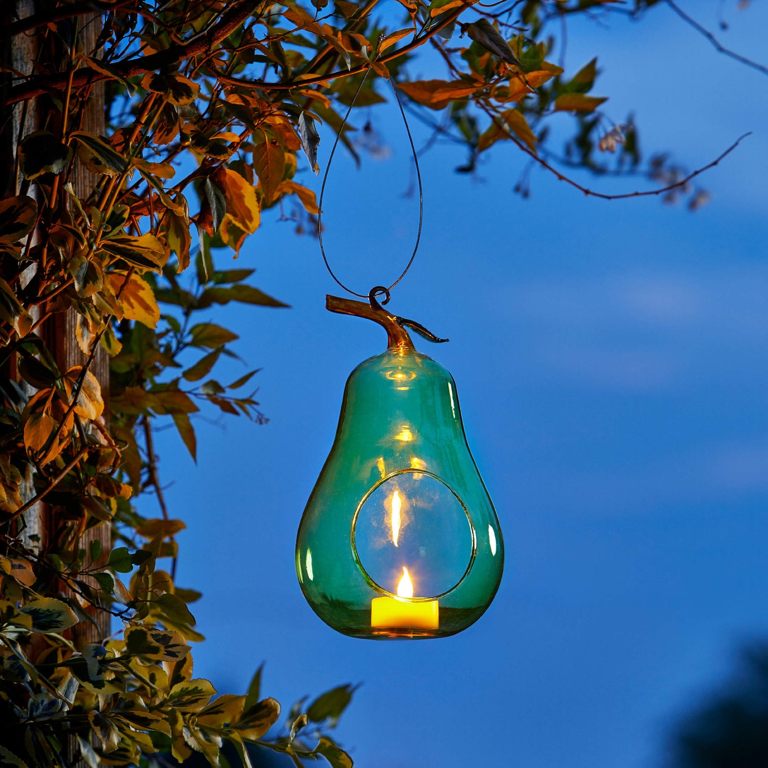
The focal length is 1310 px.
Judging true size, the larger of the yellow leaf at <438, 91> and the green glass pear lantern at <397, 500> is the green glass pear lantern.
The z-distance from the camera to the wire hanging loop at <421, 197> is 772 millimeters.
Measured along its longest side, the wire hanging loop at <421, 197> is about 138 millimeters.
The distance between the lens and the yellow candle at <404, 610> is 705 millimeters.
